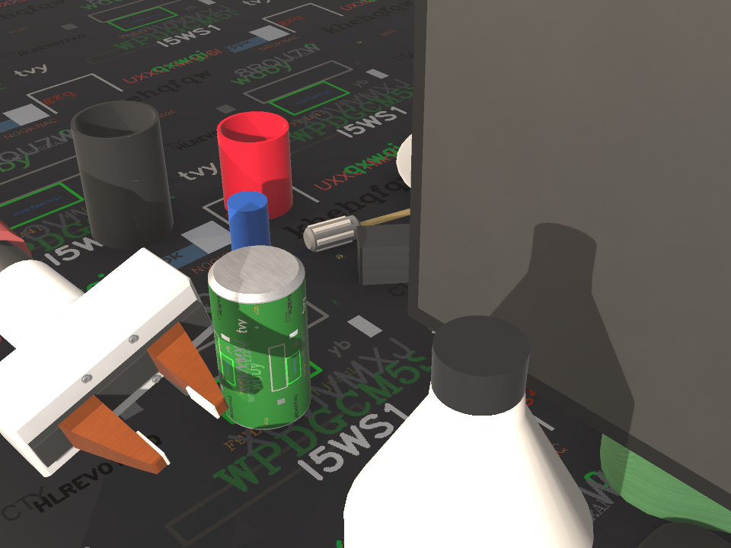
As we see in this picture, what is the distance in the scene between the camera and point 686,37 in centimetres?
40.2

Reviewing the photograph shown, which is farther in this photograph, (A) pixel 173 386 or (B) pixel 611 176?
(A) pixel 173 386

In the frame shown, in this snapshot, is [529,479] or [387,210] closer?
[529,479]

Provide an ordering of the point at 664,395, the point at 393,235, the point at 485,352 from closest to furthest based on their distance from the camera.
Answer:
the point at 485,352 → the point at 664,395 → the point at 393,235

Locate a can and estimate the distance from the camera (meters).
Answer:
(261, 336), 0.665 meters

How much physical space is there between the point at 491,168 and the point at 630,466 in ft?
0.813

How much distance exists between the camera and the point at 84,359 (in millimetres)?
554

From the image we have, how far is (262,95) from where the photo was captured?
1.184m

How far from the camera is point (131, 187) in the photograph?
2.889ft

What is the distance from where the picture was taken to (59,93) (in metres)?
1.192

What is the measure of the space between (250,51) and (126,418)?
689 mm

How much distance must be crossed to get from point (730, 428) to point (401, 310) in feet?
1.301

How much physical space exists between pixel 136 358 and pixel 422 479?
0.959 feet

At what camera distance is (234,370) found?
2.257ft

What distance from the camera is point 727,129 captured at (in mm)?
406

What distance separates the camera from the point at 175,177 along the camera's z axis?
102.3 cm

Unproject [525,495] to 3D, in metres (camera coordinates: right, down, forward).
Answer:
(0.051, 0.071, 0.316)

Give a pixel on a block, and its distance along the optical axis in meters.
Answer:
(383,253), 0.849 meters

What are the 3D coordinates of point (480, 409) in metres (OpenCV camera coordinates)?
(0.035, 0.041, 0.303)
